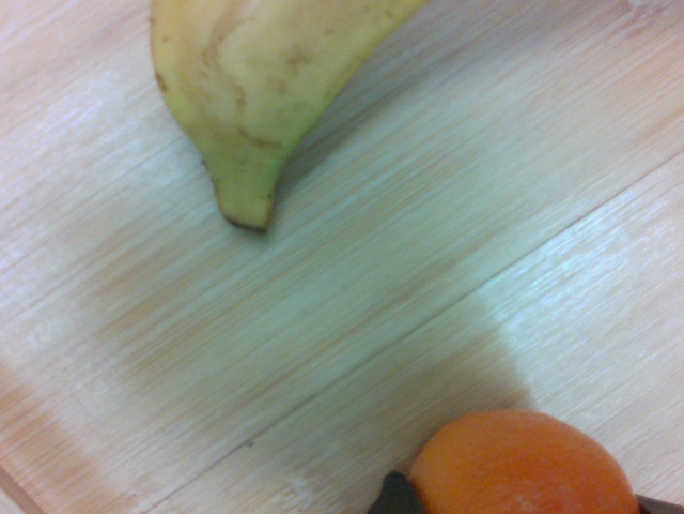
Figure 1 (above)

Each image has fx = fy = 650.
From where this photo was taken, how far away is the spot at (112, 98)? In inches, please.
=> 5.5
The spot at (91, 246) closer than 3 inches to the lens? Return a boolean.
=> False
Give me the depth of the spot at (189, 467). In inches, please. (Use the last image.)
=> 6.1
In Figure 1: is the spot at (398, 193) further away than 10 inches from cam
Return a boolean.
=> False
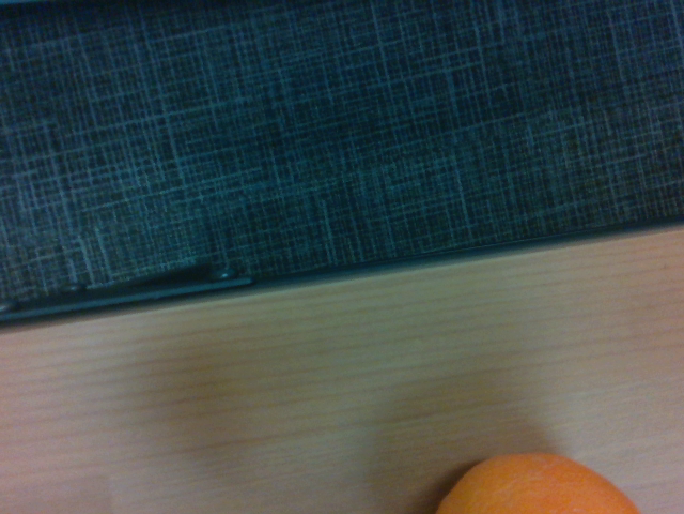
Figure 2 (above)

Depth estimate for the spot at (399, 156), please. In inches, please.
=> 24.2
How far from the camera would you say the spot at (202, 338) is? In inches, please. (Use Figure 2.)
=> 6.7
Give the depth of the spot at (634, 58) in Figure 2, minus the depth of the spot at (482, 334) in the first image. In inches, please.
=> 18.7
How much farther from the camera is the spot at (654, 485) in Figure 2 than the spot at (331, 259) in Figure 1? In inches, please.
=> 1.3
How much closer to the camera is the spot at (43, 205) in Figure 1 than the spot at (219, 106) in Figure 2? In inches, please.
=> 18.2
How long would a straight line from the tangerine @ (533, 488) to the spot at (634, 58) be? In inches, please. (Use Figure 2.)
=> 23.3
